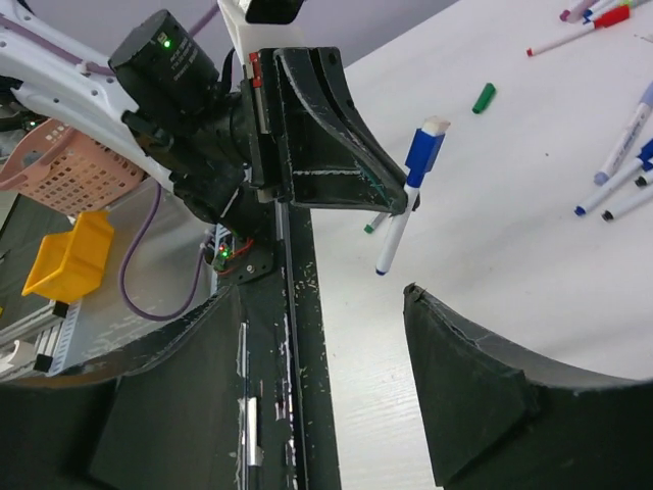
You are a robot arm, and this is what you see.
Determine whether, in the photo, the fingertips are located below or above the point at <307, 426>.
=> Above
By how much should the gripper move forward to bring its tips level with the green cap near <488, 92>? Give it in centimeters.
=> 37.4 centimeters
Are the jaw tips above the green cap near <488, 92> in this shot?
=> No
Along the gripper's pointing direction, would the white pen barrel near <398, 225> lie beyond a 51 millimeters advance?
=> Yes
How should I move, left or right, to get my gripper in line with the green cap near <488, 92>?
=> Right
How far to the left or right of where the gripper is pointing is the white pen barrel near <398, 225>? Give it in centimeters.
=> Right 4.7 centimeters
